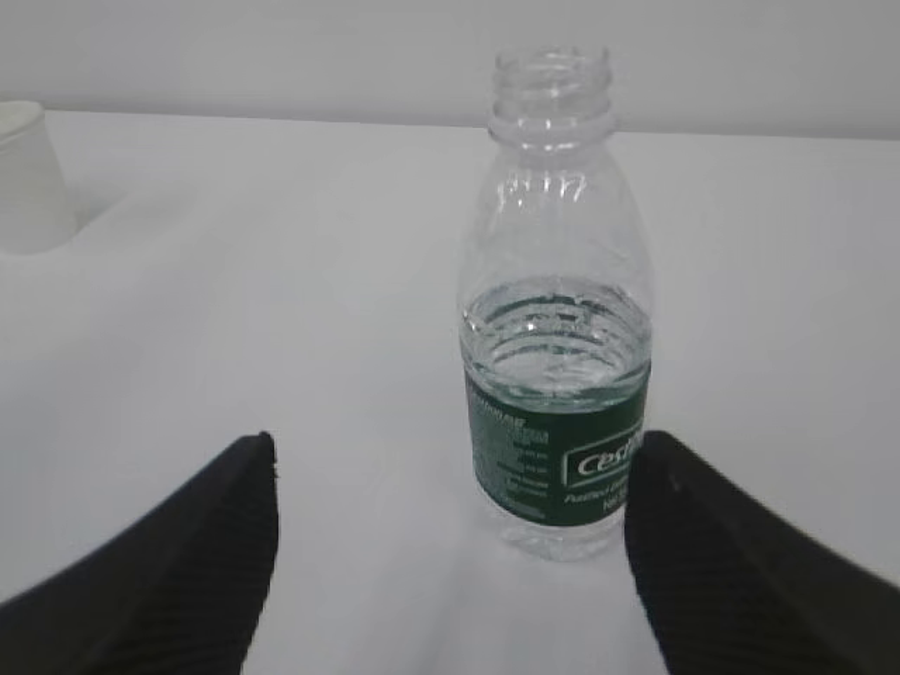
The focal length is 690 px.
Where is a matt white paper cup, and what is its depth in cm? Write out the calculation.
Location: (35, 211)
Opposite edges: (38, 104), (38, 251)
Size in the image = 251 - 104 = 147 px
Physical size ≈ 9.7 cm
Depth = focal length × physical size / size in the image = 690 × 9.7 / 147 = 45.5 cm
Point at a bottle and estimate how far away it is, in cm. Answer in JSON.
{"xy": [554, 294], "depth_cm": 19.4}
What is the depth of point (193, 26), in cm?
63.7
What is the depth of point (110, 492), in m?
0.297
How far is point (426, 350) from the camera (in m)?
0.354
